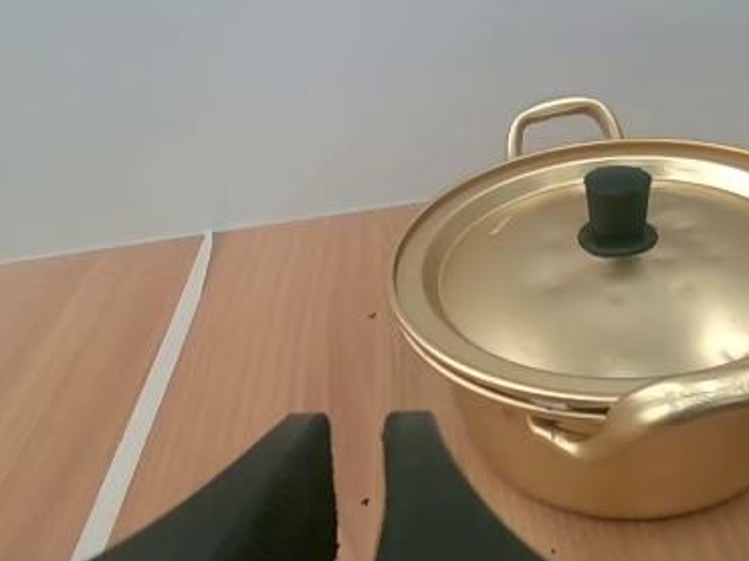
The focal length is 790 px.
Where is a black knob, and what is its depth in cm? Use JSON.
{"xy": [618, 210], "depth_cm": 26.7}
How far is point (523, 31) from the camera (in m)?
0.447
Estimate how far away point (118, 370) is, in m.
0.391
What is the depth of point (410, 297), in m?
0.274
